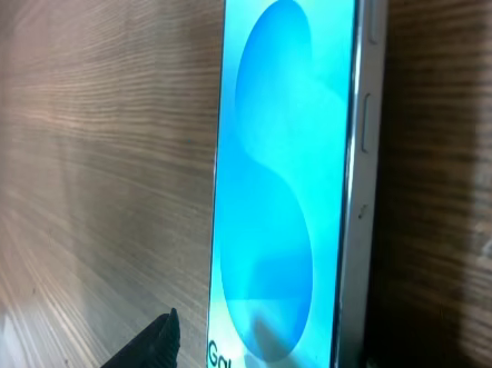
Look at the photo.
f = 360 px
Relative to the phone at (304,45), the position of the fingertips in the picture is lower.
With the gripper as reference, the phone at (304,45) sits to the right.
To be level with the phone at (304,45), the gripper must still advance 19 millimeters.
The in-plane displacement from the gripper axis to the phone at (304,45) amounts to 11 millimeters right and 69 millimeters up.
